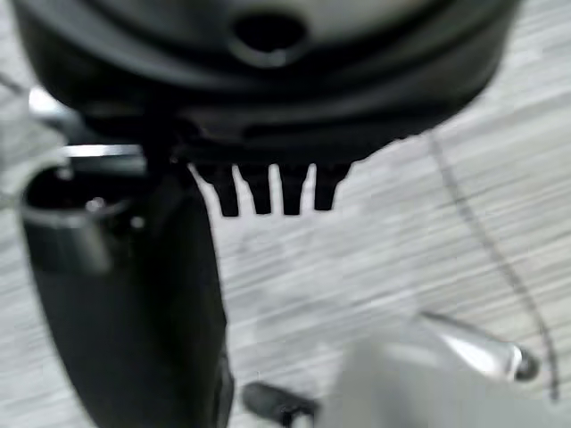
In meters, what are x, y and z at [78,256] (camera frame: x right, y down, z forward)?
(-0.048, 0.008, 0.063)

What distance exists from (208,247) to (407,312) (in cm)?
55.7

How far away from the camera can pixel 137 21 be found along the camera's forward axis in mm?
47

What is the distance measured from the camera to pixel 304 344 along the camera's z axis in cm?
57.2

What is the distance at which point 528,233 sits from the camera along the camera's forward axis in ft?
1.75

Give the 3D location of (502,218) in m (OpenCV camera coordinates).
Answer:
(0.441, -0.011, 0.543)

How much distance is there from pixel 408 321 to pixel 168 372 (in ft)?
1.82

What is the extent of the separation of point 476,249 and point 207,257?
0.61m

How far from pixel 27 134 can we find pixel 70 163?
39.49 inches

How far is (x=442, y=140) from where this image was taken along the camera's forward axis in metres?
0.58

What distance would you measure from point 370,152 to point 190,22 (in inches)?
2.16

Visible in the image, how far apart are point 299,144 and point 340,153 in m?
0.01

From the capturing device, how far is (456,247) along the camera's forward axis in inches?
21.60

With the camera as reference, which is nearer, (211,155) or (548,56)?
(211,155)

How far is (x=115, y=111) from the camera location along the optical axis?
6.1 cm

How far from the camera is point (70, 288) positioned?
0.07 metres

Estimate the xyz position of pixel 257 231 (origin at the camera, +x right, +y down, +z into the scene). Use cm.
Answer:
(-6.4, 1.9, 63.6)

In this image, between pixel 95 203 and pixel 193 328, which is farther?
pixel 193 328

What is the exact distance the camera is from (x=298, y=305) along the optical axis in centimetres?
58.8

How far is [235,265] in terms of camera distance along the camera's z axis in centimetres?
63.3

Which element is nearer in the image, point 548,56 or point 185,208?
point 185,208

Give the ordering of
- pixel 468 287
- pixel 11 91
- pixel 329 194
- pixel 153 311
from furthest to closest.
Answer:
1. pixel 11 91
2. pixel 468 287
3. pixel 329 194
4. pixel 153 311

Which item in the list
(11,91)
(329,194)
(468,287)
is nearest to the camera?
(329,194)
